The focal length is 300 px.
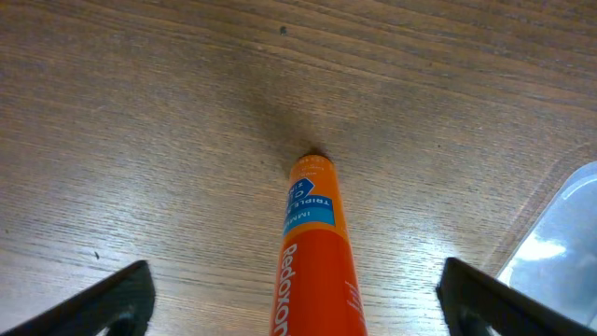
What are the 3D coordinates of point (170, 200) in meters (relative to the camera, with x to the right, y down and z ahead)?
(-0.083, 0.020, 0.193)

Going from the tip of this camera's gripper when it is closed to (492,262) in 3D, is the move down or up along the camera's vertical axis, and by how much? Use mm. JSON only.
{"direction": "down", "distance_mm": 30}

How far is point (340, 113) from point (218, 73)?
70mm

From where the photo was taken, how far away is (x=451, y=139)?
0.172m

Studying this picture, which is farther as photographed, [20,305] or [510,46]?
[20,305]

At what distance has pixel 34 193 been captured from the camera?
0.637 feet

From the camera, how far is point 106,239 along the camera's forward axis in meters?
0.206

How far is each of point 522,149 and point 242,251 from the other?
0.602 feet

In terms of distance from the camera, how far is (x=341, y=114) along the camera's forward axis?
16.9 cm

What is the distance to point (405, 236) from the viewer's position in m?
0.197

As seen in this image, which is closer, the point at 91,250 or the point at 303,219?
the point at 303,219

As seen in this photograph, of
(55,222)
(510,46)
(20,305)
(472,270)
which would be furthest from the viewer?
(20,305)

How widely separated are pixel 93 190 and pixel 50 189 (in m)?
0.029

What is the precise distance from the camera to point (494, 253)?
19.9 cm

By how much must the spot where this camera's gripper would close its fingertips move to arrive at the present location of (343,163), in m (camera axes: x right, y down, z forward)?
(0.027, -0.036, 0.085)

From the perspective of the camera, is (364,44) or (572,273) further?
(572,273)

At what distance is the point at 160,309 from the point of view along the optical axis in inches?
9.02

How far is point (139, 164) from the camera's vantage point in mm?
184

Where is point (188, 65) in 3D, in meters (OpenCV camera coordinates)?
(-0.060, -0.055, 0.162)

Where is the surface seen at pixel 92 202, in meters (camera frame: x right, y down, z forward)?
(-0.135, 0.022, 0.195)

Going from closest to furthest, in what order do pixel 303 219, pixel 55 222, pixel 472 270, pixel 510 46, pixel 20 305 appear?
pixel 472 270
pixel 303 219
pixel 510 46
pixel 55 222
pixel 20 305

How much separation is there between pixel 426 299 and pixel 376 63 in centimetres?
16.8

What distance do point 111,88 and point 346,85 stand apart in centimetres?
13.0

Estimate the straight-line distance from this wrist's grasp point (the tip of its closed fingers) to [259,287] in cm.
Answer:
13.6

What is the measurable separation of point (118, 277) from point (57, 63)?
146mm

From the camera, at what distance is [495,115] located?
166 millimetres

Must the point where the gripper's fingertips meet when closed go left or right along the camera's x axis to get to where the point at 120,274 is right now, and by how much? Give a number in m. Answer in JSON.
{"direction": "left", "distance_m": 0.048}
